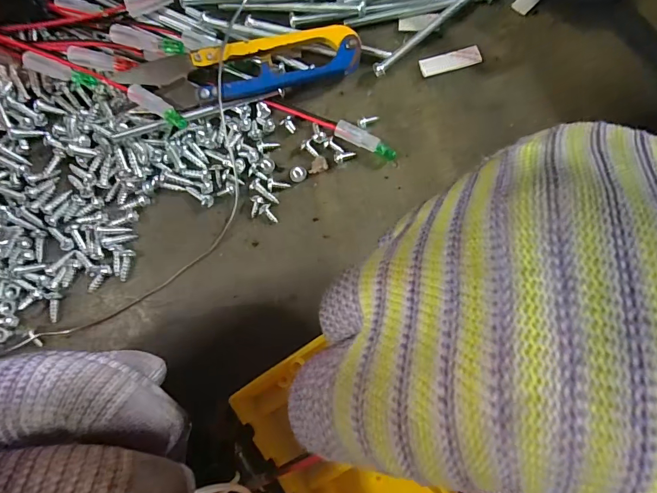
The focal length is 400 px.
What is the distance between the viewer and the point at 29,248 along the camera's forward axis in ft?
0.571

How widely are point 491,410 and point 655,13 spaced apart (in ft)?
0.578

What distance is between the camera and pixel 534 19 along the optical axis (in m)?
0.167

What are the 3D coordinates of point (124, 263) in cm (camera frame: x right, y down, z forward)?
(-8.8, 0.7, 17.3)

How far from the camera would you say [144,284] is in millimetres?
176

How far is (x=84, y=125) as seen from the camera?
0.564ft

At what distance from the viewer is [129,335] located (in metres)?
0.174

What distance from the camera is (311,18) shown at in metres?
0.168

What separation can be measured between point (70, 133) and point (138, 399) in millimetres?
126

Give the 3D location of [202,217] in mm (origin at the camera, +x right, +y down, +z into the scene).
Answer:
(-55, -12, 175)

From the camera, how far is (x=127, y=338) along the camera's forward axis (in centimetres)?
17.4

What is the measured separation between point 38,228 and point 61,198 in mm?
16

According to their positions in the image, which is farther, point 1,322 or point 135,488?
point 1,322

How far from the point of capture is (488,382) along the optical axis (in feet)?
0.368

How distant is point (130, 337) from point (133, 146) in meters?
0.081

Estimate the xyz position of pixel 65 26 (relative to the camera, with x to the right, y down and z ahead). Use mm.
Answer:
(-113, -94, 173)

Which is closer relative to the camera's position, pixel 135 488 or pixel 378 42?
pixel 135 488

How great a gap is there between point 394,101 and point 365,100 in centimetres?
1.2

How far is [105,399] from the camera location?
100mm

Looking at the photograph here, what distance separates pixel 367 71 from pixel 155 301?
0.441ft
